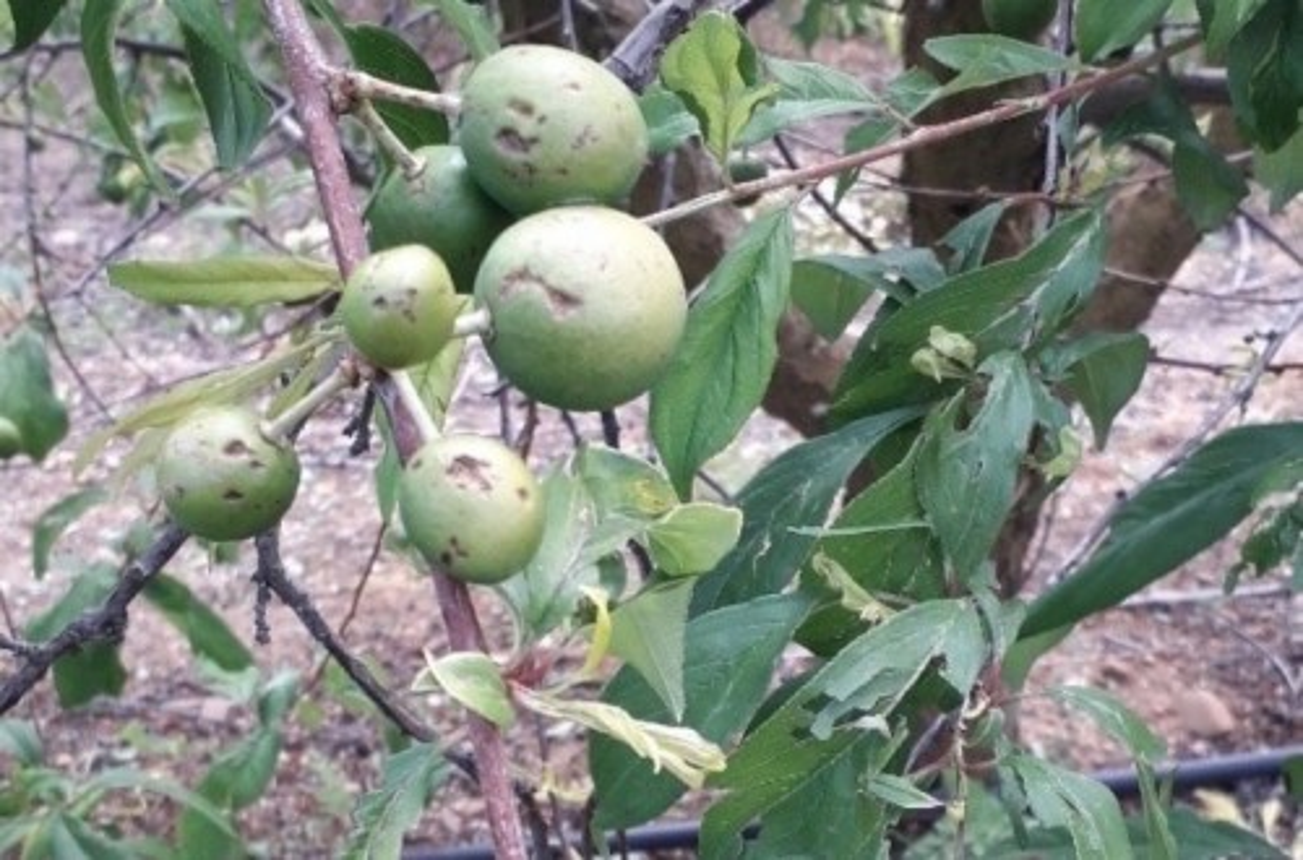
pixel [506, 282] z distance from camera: 15.8 inches
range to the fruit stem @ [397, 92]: 16.2 inches
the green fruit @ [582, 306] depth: 15.7 inches
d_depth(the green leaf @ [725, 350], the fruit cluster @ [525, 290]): 5.0 inches
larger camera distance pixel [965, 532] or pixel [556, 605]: pixel [965, 532]
